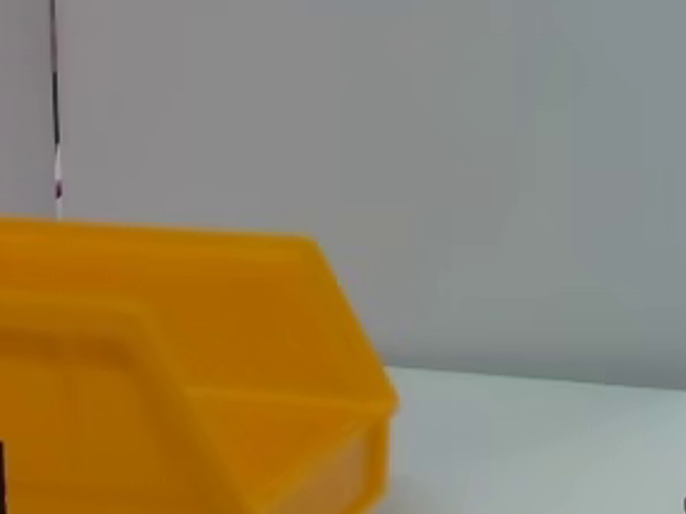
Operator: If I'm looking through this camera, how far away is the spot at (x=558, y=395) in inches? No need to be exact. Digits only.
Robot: 31
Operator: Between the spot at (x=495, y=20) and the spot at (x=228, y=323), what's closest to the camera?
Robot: spot at (x=228, y=323)
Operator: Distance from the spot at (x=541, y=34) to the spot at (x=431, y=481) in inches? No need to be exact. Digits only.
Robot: 12
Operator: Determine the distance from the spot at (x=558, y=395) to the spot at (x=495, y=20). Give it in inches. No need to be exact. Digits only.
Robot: 9
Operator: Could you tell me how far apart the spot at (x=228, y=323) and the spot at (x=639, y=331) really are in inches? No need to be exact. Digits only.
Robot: 14
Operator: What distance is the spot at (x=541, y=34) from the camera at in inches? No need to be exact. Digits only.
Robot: 32
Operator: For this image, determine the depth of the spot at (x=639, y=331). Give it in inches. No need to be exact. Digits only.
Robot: 33
